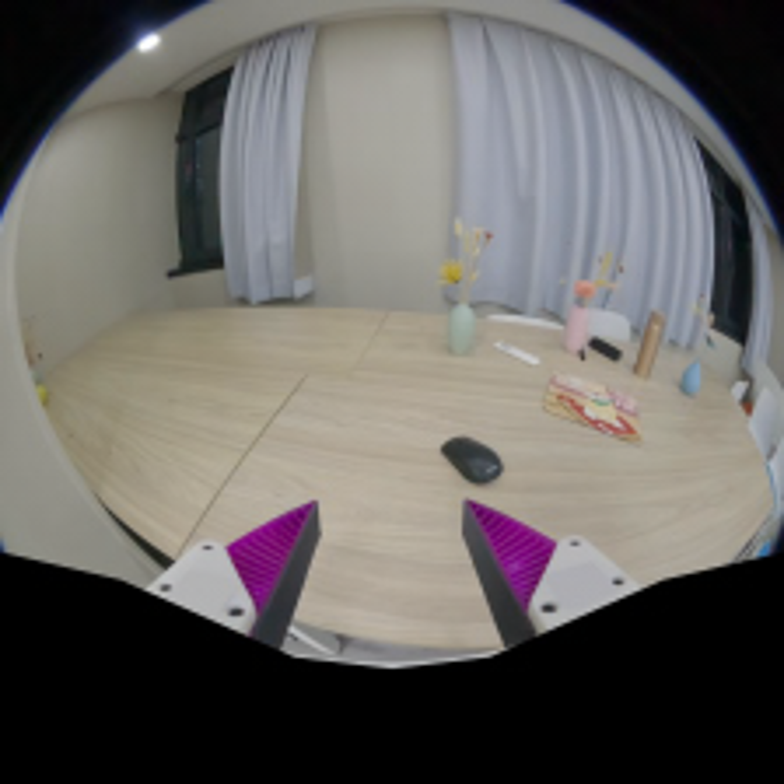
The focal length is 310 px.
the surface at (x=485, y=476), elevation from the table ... 2.1 cm.
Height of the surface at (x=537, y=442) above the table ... 0.0 cm.
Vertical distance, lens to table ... 35.2 cm.
